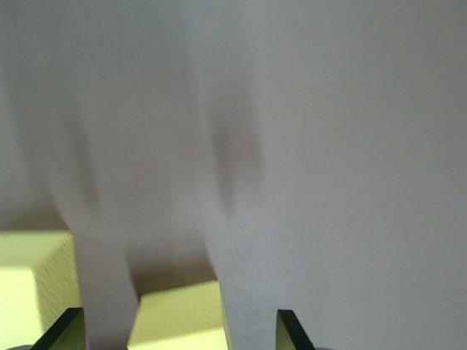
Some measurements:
The TCP, moving up or down in the tool frame to center on the yellow block near 1,289, needs to go 16 millimetres up.
The lateral move that lines the hand up with the yellow block near 1,289 is 97 millimetres left.
The gripper's remaining advance to be level with the yellow block near 1,289 is 11 millimetres.
